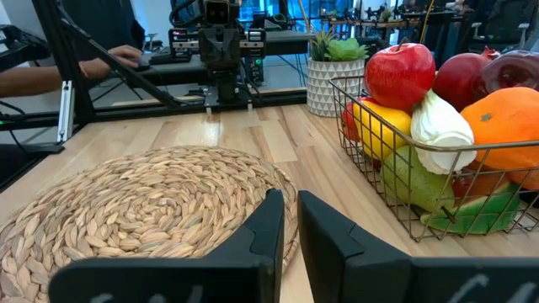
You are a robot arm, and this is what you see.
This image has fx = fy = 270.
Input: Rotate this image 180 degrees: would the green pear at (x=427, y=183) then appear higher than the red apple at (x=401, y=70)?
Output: yes
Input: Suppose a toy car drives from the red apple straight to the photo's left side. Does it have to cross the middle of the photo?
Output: yes
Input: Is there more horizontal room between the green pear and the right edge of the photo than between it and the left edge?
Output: no
